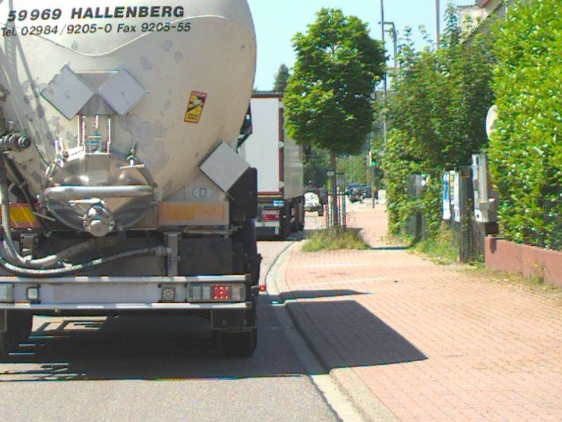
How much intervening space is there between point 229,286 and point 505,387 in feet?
8.09

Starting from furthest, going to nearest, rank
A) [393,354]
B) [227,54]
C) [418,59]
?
[418,59]
[393,354]
[227,54]

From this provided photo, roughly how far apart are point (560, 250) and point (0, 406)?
1704 centimetres

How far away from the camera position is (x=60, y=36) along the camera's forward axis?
1919cm

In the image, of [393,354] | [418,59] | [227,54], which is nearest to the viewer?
[227,54]

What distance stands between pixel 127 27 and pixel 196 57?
57cm

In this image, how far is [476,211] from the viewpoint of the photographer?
45975 mm

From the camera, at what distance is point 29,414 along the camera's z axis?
1694 cm

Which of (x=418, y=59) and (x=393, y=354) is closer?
(x=393, y=354)

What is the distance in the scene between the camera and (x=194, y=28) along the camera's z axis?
757 inches

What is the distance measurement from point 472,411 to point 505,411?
278mm

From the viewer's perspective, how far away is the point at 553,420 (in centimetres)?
1527

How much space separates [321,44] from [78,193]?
118 ft

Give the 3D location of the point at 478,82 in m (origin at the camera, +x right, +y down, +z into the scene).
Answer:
(3.86, -2.50, 49.89)

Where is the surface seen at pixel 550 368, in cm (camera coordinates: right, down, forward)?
(202, 118, 1918)

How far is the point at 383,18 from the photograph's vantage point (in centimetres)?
5445

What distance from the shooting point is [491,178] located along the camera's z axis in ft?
145

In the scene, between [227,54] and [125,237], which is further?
[125,237]

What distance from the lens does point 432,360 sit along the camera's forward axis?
2071 cm

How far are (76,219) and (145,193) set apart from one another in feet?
3.41

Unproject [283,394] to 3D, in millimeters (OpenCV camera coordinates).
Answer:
(13, 1304, 18197)

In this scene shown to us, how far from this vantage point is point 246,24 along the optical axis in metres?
19.4

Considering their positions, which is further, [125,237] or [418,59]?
[418,59]
